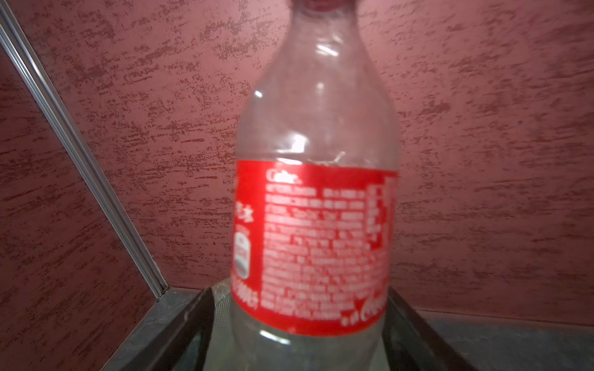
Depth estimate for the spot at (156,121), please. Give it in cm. About 47.5 centimetres.
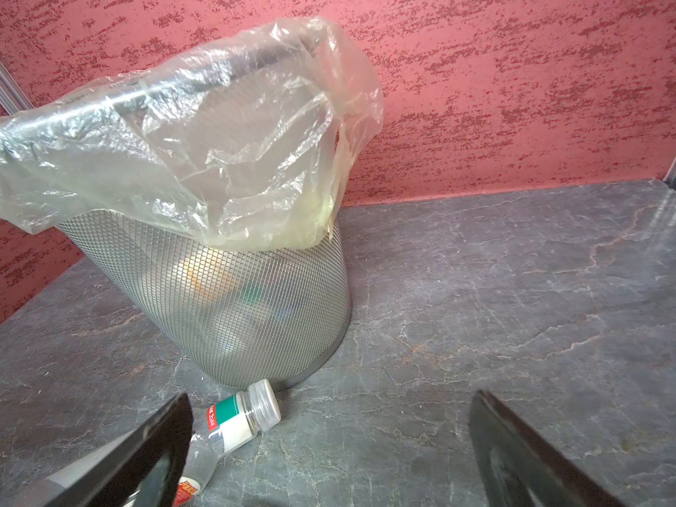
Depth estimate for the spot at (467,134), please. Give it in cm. About 47.7 centimetres.
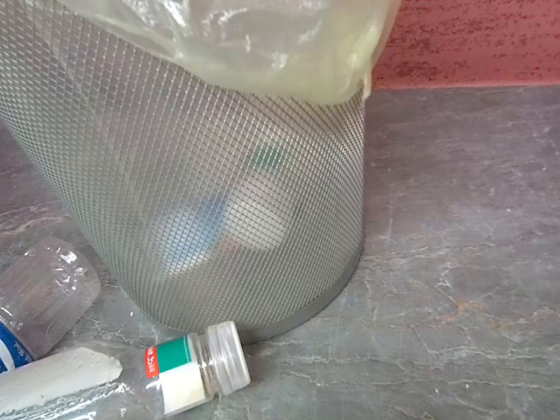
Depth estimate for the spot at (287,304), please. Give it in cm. About 29.7 centimetres.
